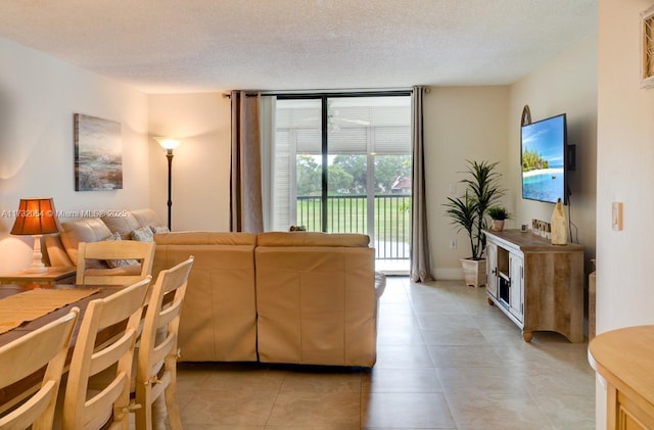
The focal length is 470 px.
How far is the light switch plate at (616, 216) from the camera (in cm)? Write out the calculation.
Endpoints: (617, 202), (617, 231)
Physical span ≈ 11.6 cm
Span in pixels = 231 − 202 = 29 px
Depth = focal length × physical span / span in pixels = 470 × 11.6 / 29 = 188.0 cm
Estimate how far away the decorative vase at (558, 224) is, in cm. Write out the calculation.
Endpoints: (559, 199), (559, 245)
Physical span ≈ 36.6 cm
Span in pixels = 245 − 199 = 46 px
Depth = focal length × physical span / span in pixels = 470 × 36.6 / 46 = 374.0 cm
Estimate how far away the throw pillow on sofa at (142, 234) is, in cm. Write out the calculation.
Endpoints: (131, 234), (153, 234)
Physical span ≈ 24.0 cm
Span in pixels = 153 − 131 = 22 px
Depth = focal length × physical span / span in pixels = 470 × 24.0 / 22 = 512.7 cm
